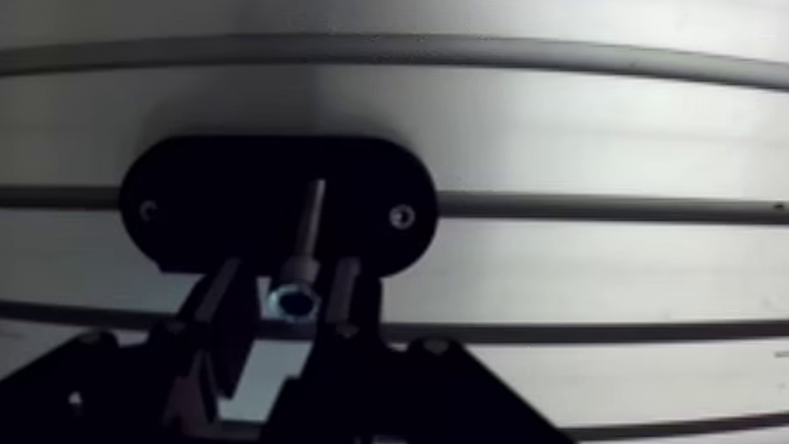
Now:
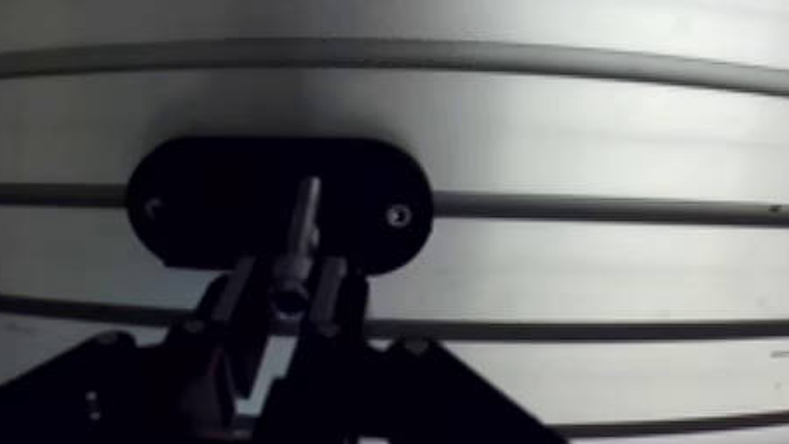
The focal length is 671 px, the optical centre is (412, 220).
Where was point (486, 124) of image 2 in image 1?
[486, 121]
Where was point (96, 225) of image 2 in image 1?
[89, 228]
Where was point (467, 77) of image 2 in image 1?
[468, 73]
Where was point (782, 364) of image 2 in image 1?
[786, 364]
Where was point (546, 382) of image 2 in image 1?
[548, 384]
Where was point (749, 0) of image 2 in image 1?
out of view
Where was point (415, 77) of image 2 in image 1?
[413, 73]
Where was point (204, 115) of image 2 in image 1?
[196, 114]
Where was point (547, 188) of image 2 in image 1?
[549, 187]
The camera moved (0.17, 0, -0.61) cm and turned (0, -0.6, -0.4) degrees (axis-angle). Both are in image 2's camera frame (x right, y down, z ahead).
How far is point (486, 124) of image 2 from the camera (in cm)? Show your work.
In image 1: (486, 121)
Lens distortion: small
Corrected for the turn = (486, 121) rotated by (0, 0.6, 0.4) degrees = (494, 121)
Shift in x = 494 - 486 = 8 px, too small to triangulate
Depth by eye ≈ 21.2 cm
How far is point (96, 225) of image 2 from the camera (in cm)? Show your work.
In image 1: (89, 228)
Lens distortion: too large to triangulate
Depth by eye ≈ 22.8 cm
